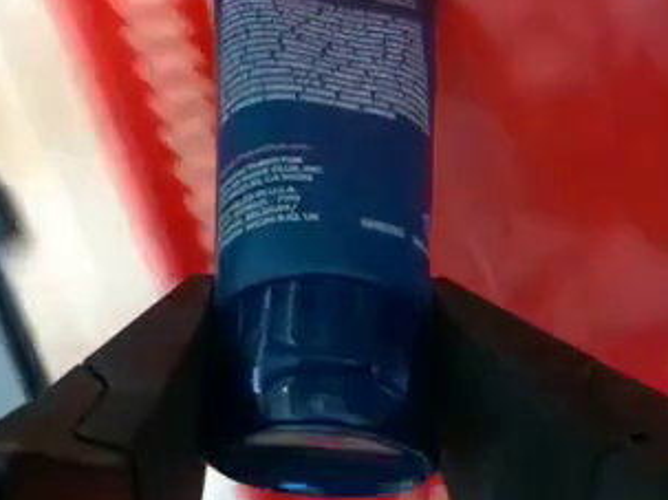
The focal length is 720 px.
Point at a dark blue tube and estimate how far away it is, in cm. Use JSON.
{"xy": [322, 188], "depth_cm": 9.3}
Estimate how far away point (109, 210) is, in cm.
24.2
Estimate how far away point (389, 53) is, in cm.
10.3
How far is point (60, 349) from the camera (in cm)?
27.4
